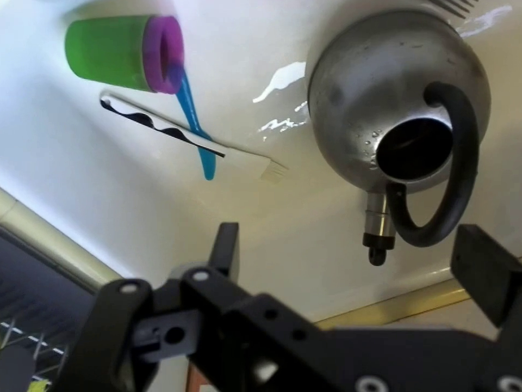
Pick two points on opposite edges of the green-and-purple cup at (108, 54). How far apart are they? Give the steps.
Real size: about 11.7 cm
Edge pixels: (66, 54), (184, 54)
Size in pixels = 184 - 66 = 118 px
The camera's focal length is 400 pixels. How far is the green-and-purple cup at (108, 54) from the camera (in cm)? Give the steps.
Depth = focal length * real size / size in pixels = 400 * 11.7 / 118 = 39.7 cm
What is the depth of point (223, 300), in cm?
10.3
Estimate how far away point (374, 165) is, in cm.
40.1
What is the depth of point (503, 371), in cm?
7.2
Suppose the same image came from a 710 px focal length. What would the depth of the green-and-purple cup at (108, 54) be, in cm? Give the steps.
Depth = focal length * real size / size in pixels = 710 * 11.7 / 118 = 70.4 cm
